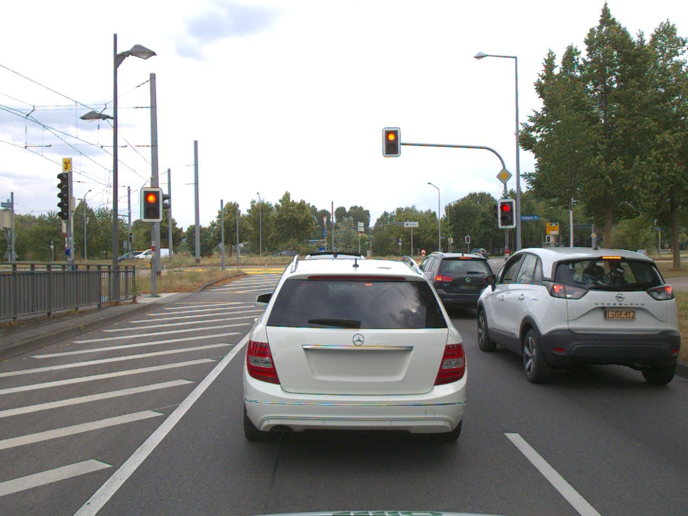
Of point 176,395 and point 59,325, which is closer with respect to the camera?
point 176,395

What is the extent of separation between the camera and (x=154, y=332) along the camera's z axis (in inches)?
504

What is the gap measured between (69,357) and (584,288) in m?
6.93

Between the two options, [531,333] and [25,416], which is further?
[531,333]

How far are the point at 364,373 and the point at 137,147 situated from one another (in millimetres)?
27703

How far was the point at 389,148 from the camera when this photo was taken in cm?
2469

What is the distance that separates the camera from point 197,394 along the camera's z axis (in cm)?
733

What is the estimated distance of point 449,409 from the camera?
15.6 ft

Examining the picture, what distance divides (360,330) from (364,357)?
0.60 feet

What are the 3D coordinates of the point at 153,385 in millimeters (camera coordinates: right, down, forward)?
(-2120, 1354, 7762)

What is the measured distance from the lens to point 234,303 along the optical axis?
1933 cm

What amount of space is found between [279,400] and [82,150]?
60.7 ft

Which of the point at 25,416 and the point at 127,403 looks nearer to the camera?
the point at 25,416

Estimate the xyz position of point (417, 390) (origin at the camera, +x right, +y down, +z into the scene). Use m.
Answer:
(0.51, 0.88, 4.83)

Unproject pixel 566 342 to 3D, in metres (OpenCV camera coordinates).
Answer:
(2.50, 0.90, 7.79)

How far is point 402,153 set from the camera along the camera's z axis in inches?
971

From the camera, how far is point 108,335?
40.6 feet

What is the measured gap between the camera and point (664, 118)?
3201 cm

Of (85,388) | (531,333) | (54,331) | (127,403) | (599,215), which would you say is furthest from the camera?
(599,215)

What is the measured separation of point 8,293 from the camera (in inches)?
442

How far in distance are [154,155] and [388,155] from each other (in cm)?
1136

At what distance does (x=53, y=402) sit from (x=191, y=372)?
1.98 meters

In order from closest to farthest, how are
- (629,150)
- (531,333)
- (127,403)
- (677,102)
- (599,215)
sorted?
(127,403)
(531,333)
(629,150)
(677,102)
(599,215)
